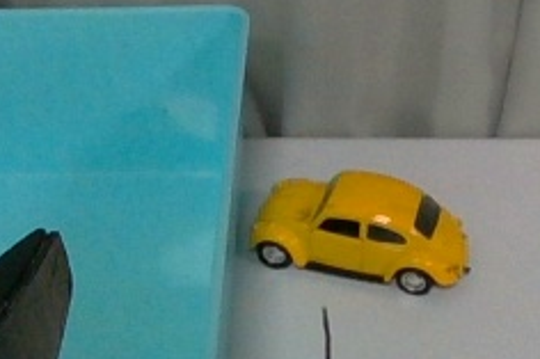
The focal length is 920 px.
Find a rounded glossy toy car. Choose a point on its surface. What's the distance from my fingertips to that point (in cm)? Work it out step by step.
Where the fingertips would meet: at (420, 237), depth ≈ 10.2 cm
Rounded glossy toy car: at (364, 225), depth ≈ 42.4 cm
Ahead = object depth − fingertip depth = 42.4 − 10.2 = 32.2 cm
Right of the fingertips ≈ 0.3 cm
Down from the fingertips ≈ 6.2 cm
Distance = √(ahead² + right² + down²) = √(32.2² + 0.3² + 6.2²) = 32.8 cm
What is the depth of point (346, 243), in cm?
42.9
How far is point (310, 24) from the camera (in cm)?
49.0
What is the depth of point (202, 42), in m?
0.462
